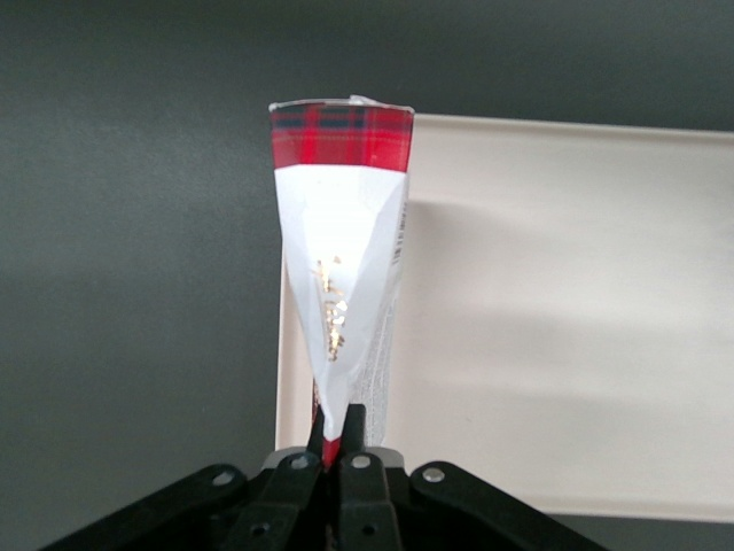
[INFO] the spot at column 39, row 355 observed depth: 313 mm.
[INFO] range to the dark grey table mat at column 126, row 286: 308 mm.
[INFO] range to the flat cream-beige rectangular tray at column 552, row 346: 306 mm.
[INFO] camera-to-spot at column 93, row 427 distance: 317 mm.
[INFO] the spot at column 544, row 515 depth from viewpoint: 94 mm.
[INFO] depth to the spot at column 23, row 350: 312 mm.
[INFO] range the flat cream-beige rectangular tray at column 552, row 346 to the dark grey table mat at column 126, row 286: 298 mm.
